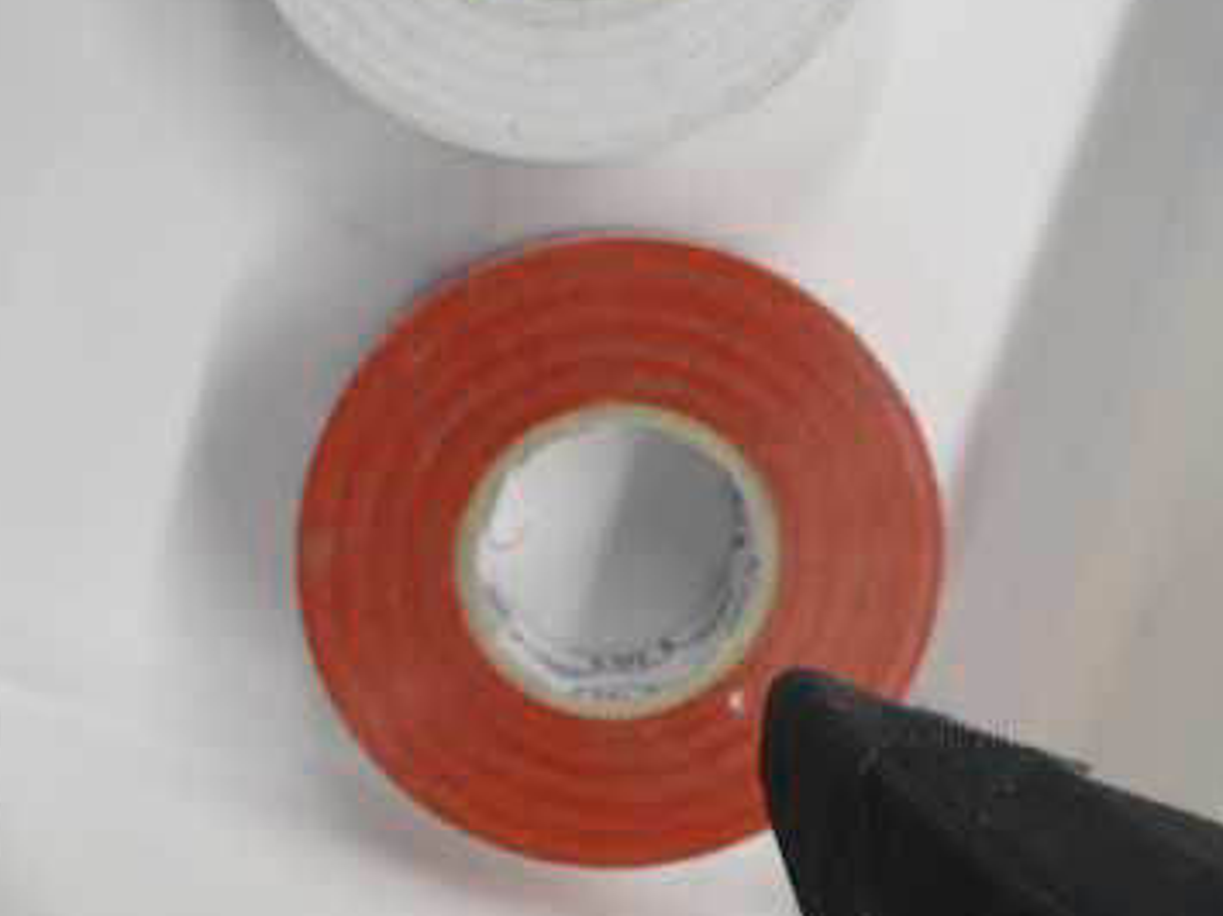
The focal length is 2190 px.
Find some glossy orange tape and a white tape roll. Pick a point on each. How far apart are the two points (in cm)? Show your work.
Glossy orange tape: at (539, 335), depth ≈ 24.5 cm
White tape roll: at (521, 46), depth ≈ 23.7 cm
Difference across the image ≈ 3.0 cm
Depth difference = 24.5 - 23.7 = 0.8 cm
Distance = sqrt(difference across the image^2 + depth difference^2) = sqrt(3.0^2 + 0.8^2) = 3.1 cm
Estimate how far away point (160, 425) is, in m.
0.269
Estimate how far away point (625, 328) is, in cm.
24.4
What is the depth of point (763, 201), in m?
0.259
